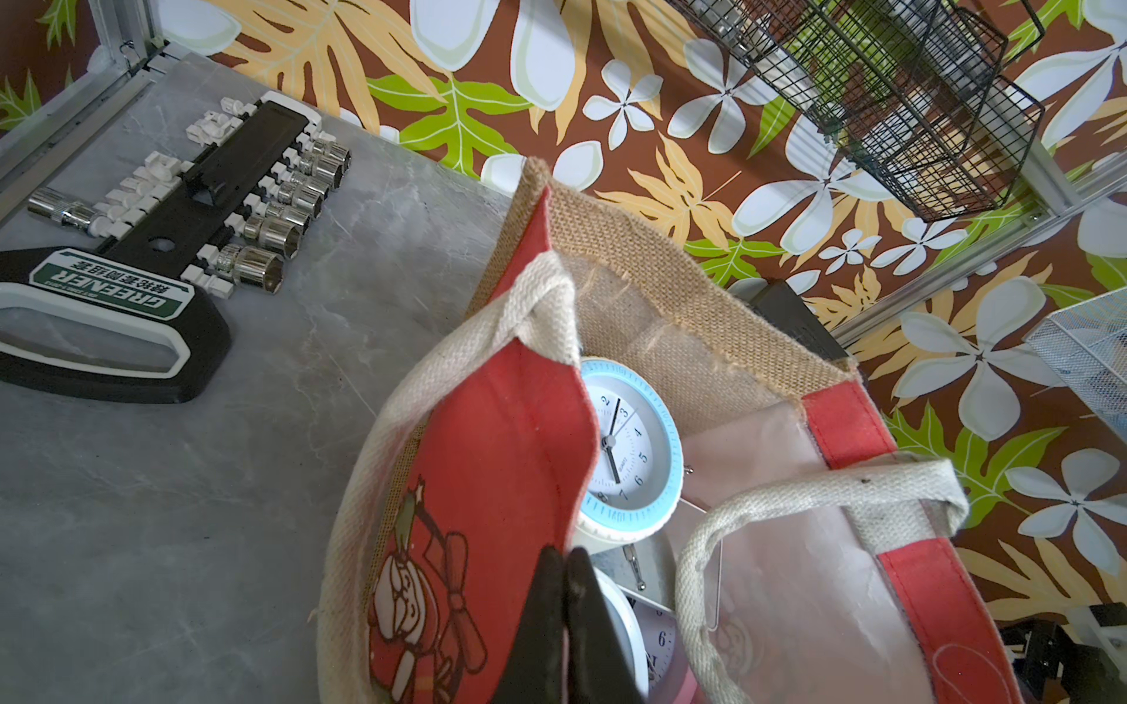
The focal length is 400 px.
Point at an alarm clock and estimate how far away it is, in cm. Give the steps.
Location: (635, 485)
Opposite edges: (627, 544), (633, 372)
Apparent size = sqrt((633 - 627)**2 + (544 - 372)**2) = 172 px
Real size ~ 7.6 cm
Distance from the camera = focal length * real size / apparent size = 400 * 7.6 / 172 = 17.7 cm
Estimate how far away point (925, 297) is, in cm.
78.5
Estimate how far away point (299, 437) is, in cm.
27.5
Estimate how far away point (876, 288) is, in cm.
79.7
